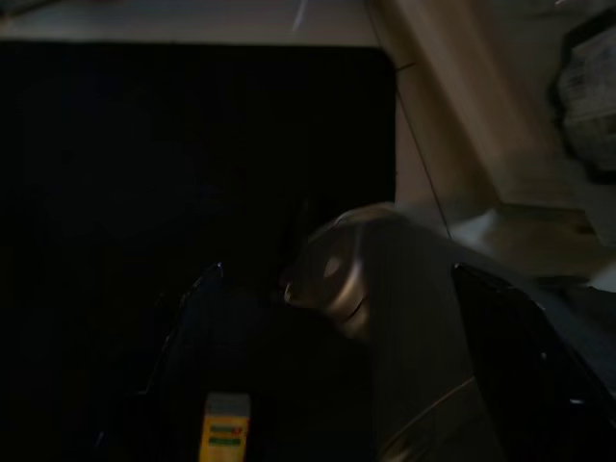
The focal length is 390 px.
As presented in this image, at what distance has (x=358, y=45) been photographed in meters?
0.632

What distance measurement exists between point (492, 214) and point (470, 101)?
261 millimetres

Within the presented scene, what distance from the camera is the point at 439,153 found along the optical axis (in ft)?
2.250

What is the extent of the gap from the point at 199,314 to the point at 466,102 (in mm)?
567

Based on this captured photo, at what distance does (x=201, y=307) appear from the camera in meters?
0.090

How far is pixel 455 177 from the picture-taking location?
69.8 cm

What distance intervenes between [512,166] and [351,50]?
12.25 inches

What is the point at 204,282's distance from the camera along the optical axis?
9.4cm

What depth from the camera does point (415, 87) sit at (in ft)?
2.169

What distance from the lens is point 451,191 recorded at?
0.698 m

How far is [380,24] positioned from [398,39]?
1.53 inches

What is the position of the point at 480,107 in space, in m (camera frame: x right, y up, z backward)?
(0.240, 0.175, -0.537)

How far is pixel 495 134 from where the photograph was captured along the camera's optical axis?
0.551 meters

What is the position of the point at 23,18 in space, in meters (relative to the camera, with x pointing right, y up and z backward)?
(-0.396, 0.298, -0.535)

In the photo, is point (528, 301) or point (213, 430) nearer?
point (528, 301)

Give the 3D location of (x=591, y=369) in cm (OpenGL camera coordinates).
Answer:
(4.7, -2.2, -6.3)

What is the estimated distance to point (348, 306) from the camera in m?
0.261

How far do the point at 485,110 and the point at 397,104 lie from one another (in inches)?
6.49

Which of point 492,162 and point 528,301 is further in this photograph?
point 492,162

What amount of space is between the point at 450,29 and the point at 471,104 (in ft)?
0.343
